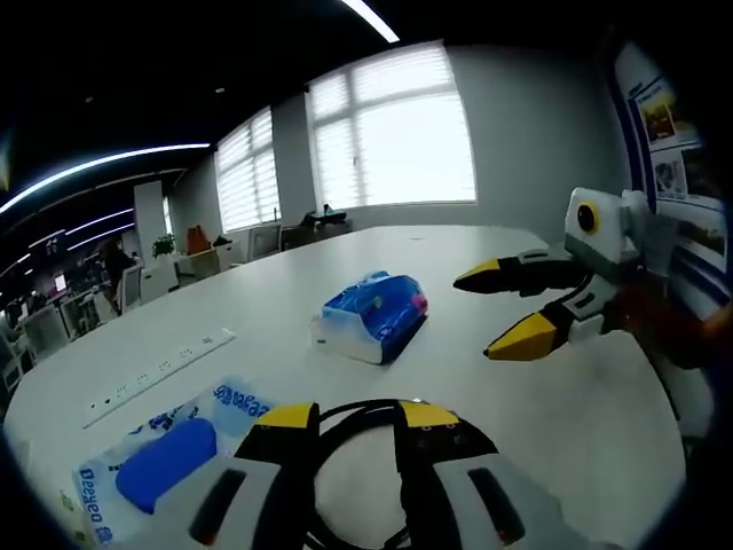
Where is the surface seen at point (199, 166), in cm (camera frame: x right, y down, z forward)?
(-326.7, -248.2, 356.6)

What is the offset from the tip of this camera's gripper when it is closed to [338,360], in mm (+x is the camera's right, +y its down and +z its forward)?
(-25, 26, 134)

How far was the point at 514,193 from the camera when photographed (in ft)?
5.214

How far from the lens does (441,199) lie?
6.592 ft

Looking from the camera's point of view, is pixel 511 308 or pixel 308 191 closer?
pixel 511 308

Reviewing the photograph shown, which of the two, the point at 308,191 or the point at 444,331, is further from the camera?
the point at 308,191

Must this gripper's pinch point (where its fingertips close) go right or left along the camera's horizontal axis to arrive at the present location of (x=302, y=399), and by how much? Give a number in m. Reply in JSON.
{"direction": "left", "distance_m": 0.053}

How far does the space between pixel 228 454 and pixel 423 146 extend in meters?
2.377

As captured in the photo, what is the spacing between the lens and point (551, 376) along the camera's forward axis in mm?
172

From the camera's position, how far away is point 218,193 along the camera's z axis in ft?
11.549

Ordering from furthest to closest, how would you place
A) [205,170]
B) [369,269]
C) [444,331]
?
[205,170], [369,269], [444,331]

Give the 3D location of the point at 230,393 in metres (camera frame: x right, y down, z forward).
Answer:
(-0.114, 0.089, 0.174)

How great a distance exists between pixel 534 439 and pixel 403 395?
120 millimetres

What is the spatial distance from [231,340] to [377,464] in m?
0.282

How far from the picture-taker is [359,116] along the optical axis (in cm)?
206.9

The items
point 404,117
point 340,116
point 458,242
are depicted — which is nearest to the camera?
point 458,242

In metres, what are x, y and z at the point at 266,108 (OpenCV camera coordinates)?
(-1.398, -2.634, 2.557)

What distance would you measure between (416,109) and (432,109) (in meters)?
0.158

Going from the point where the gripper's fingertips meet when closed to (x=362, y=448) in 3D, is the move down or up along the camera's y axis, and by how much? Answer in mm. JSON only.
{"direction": "down", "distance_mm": 62}

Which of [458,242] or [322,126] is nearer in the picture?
[458,242]

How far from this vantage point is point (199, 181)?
3.685m

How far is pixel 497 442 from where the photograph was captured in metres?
0.128

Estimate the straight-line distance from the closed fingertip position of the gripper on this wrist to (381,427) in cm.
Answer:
7.0

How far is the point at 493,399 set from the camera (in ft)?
0.557

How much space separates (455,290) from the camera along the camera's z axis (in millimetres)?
416

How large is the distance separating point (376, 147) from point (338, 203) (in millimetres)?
749

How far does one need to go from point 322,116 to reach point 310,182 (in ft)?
2.784
